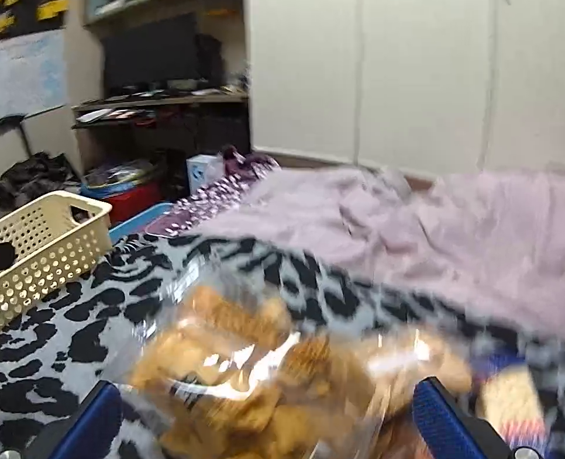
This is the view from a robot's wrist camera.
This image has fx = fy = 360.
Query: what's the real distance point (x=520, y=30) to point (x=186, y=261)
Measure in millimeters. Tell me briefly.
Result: About 1179 millimeters apart.
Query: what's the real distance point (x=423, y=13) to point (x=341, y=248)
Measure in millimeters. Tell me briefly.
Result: About 886 millimeters apart.
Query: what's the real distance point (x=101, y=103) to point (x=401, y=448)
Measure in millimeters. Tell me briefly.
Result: About 2333 millimeters apart.
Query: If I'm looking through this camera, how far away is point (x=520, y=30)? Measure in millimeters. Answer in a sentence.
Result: I'd estimate 818 millimeters.
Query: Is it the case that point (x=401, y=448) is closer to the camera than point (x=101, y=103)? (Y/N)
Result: Y
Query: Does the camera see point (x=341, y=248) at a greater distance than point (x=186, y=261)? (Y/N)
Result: Y
